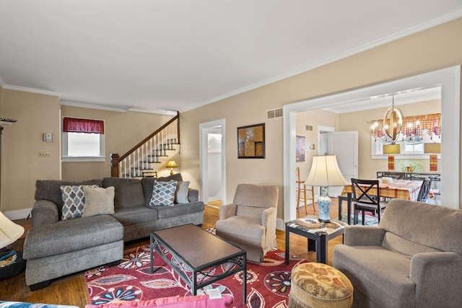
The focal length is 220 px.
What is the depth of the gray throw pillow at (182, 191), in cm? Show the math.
Opposite edges: (182, 181), (181, 203)
Real span ≈ 40.9 cm
Apparent span = √((182 - 181)² + (203 - 181)²) = 22 px
Depth = focal length × real span / apparent span = 220 × 40.9 / 22 = 409.0 cm
